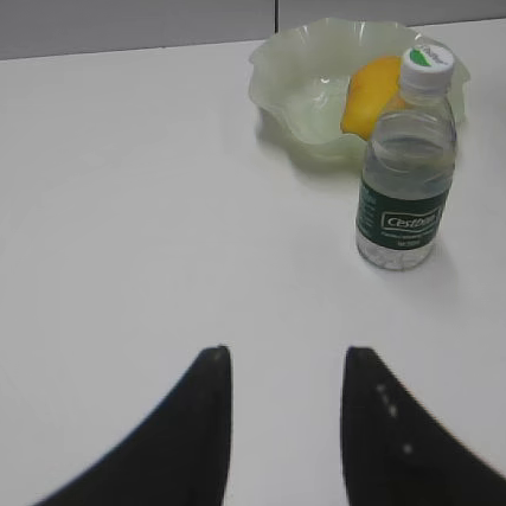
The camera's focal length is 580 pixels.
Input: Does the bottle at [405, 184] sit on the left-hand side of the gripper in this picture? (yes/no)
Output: No
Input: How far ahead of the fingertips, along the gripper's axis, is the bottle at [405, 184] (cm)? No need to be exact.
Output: 28 centimetres ahead.
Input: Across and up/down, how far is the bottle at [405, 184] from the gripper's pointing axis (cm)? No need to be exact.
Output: The gripper should go 8 centimetres to the right and 3 centimetres down.
